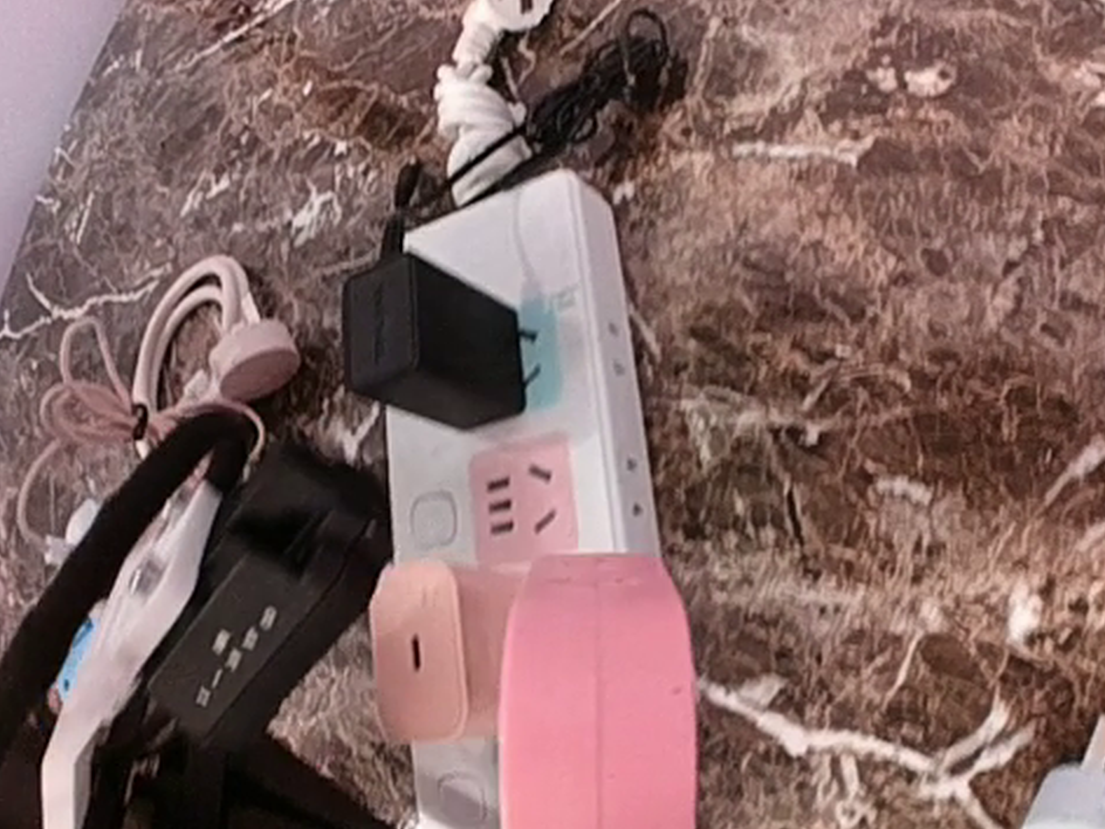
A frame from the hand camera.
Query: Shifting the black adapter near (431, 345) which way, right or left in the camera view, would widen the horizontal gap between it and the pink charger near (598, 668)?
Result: left
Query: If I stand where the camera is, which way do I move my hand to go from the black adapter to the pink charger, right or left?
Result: right
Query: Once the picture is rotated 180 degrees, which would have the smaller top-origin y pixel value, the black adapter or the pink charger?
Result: the pink charger
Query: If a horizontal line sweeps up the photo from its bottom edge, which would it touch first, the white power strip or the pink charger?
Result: the pink charger
